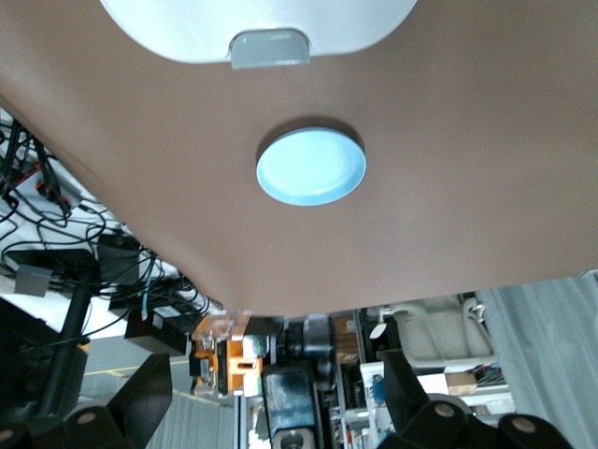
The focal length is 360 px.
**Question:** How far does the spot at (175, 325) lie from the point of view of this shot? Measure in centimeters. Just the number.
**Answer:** 109.9

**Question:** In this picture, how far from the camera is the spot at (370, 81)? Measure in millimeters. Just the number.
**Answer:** 493

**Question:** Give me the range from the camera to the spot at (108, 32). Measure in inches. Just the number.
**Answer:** 16.4

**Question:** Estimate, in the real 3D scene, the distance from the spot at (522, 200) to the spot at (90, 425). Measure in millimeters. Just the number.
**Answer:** 836

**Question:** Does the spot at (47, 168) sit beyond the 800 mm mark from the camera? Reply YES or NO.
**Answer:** NO

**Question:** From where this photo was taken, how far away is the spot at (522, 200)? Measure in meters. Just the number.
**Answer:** 0.746

